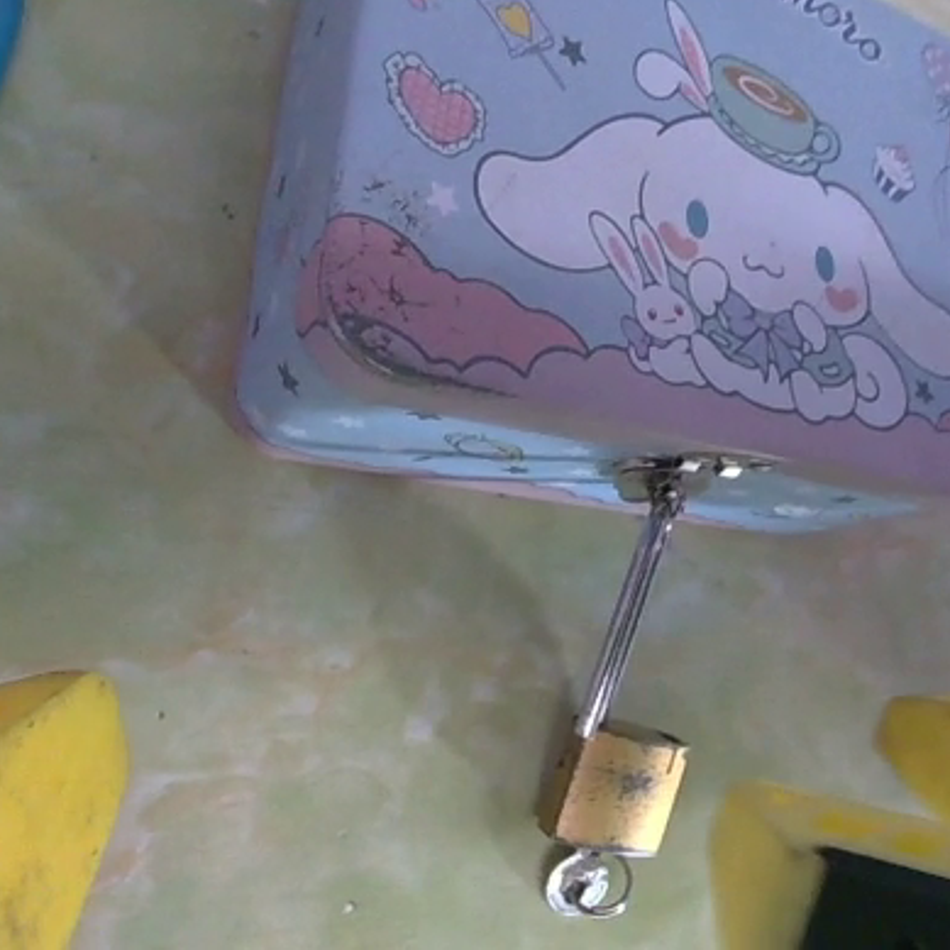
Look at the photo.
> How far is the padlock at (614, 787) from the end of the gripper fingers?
0.133 m
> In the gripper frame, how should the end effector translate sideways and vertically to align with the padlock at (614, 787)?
0.003 m to the right / 0.113 m down
